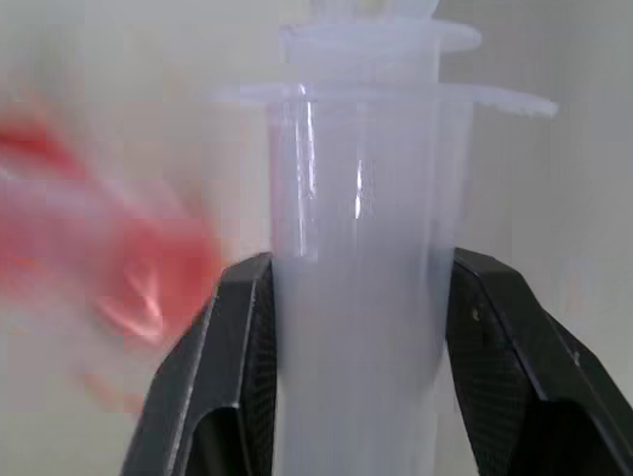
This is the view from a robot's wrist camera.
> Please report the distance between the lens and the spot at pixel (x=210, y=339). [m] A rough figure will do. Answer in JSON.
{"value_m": 0.07}
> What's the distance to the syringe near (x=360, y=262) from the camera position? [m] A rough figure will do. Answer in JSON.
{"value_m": 0.08}
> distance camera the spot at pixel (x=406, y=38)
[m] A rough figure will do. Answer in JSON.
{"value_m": 0.08}
